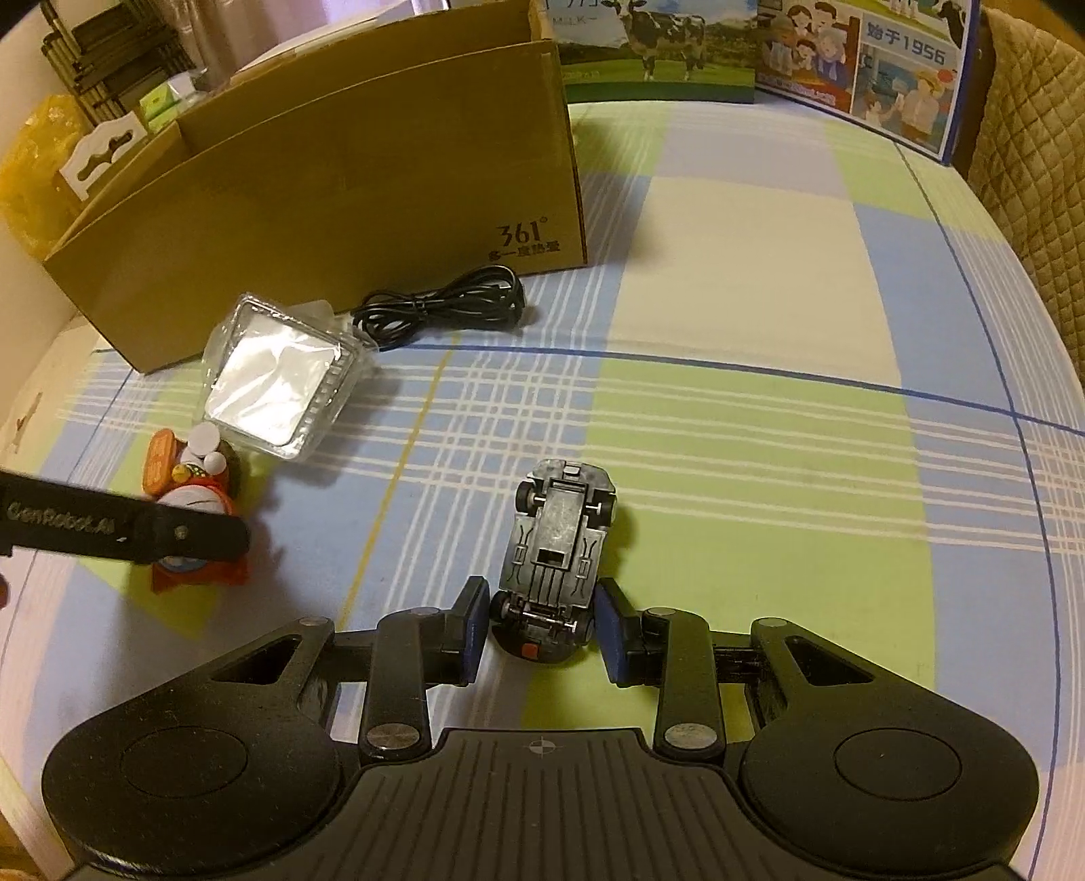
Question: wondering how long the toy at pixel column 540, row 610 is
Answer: 61 mm.

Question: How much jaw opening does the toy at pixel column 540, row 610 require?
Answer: Close to 26 mm.

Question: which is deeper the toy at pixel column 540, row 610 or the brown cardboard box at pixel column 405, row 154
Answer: The brown cardboard box is more distant.

